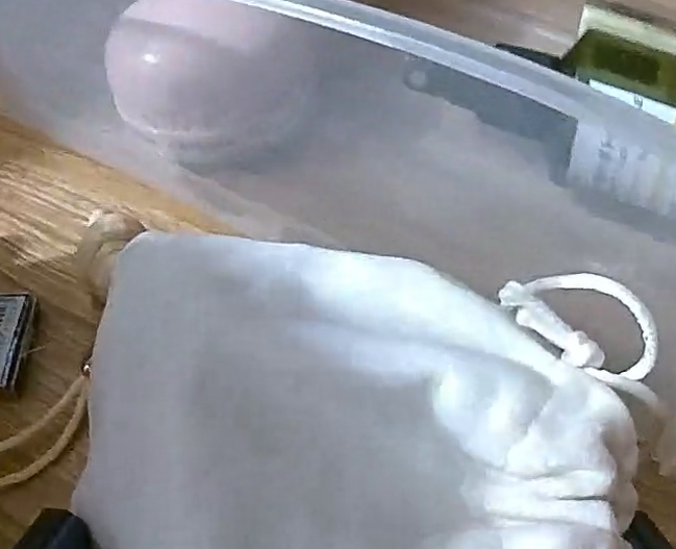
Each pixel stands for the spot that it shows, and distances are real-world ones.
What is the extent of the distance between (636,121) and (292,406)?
0.200ft

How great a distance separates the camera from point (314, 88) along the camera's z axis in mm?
106

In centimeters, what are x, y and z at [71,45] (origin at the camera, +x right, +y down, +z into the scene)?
(-6.5, -5.8, 14.1)

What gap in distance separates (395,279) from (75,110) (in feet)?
0.38

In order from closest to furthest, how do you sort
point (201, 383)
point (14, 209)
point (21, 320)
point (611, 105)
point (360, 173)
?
point (611, 105) < point (201, 383) < point (360, 173) < point (21, 320) < point (14, 209)

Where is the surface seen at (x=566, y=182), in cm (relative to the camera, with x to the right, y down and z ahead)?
(3.2, -1.3, 8.7)

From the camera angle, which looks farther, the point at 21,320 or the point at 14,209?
the point at 14,209

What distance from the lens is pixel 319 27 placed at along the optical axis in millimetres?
92

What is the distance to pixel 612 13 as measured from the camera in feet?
0.59

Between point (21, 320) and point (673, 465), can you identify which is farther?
point (21, 320)

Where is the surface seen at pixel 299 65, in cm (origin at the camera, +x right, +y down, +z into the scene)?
(-0.6, -3.5, 10.3)

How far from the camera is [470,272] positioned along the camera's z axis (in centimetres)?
11.7

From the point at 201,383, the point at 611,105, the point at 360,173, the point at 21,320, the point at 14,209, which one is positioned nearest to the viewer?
the point at 611,105

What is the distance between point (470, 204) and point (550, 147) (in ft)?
0.08

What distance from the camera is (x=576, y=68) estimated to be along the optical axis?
137mm

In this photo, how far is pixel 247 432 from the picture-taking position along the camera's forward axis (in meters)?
0.09

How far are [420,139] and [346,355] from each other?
1.41 inches

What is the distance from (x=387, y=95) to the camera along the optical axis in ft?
0.32

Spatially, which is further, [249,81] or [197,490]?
[249,81]

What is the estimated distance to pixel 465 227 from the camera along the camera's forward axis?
110mm

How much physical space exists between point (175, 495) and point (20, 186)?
0.441ft

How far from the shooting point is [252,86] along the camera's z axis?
116 millimetres

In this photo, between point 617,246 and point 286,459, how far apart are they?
57 millimetres
